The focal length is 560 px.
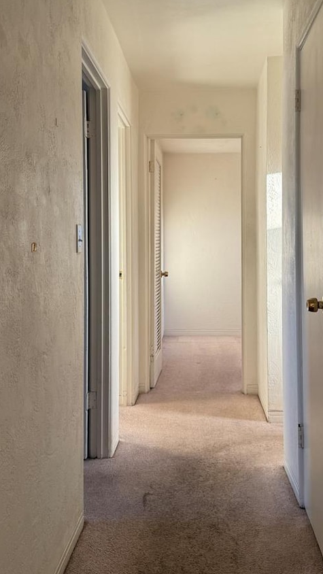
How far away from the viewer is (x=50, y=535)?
1843 millimetres

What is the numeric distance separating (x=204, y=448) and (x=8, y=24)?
248 cm

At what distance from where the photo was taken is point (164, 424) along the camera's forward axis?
11.9 feet

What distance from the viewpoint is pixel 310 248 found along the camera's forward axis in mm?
2211

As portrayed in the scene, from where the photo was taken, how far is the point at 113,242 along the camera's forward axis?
3136mm

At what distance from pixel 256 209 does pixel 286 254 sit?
1524mm

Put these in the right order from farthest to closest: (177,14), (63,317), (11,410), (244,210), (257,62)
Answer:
(244,210), (257,62), (177,14), (63,317), (11,410)

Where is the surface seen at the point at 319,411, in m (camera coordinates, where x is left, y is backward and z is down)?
(-0.59, -2.10, 0.46)

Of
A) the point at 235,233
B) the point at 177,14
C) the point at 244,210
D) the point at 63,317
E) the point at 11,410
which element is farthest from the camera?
the point at 235,233

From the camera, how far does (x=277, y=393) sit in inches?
145

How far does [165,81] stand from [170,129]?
1.17ft

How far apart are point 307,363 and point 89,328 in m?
1.19

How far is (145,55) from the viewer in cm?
346

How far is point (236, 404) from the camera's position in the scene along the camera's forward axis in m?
4.03

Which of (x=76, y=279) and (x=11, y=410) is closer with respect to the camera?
(x=11, y=410)

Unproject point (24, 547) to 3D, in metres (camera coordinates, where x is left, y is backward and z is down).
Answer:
(0.37, -1.58, 0.70)

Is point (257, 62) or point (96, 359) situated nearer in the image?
point (96, 359)

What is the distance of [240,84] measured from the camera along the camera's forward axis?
4.05 m

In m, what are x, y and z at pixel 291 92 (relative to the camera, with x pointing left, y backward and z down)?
(-0.60, -2.51, -0.90)

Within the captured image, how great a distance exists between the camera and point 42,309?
1.75 meters

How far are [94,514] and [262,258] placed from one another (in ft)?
6.76

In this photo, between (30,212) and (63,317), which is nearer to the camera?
(30,212)

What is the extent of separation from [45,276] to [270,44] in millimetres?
2273
